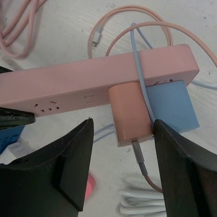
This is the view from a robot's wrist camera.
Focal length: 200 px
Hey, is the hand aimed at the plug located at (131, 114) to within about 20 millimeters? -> yes
